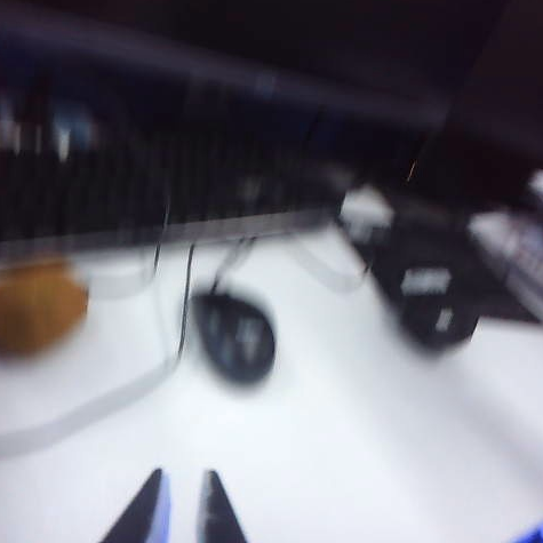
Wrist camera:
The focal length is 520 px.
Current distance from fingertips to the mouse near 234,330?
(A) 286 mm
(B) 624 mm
(A) 286 mm
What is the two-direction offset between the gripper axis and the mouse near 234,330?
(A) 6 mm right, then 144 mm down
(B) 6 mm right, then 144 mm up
(A) 6 mm right, then 144 mm down
